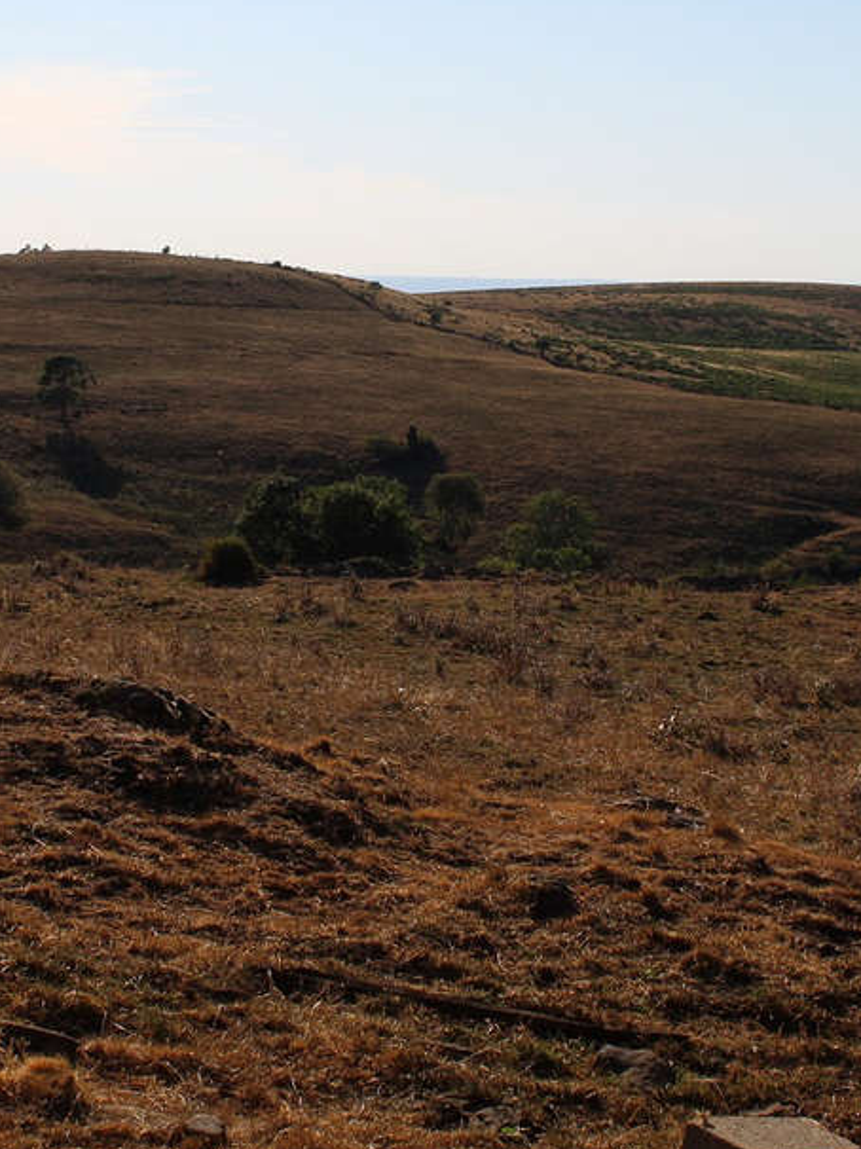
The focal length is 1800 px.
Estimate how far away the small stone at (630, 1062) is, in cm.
681.6
